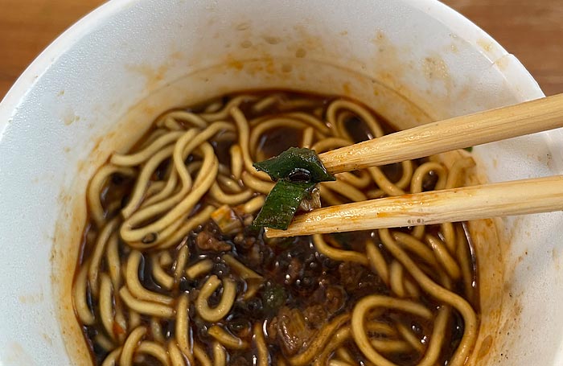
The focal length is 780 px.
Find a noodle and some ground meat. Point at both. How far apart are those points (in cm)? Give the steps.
Noodle: pixel (223, 302), depth ≈ 18.2 cm
Ground meat: pixel (293, 331), depth ≈ 17.9 cm
Difference across the image ≈ 1.7 cm
Depth difference = 18.2 - 17.9 = 0.3 cm
Total distance = √(difference across the image² + depth difference²) = √(1.7² + 0.3²) = 1.7 cm
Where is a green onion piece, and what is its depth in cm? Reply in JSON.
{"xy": [295, 166], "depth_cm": 17.1}
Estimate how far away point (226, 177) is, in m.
0.20
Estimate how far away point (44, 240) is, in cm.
17.5
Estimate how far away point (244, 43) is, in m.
0.19
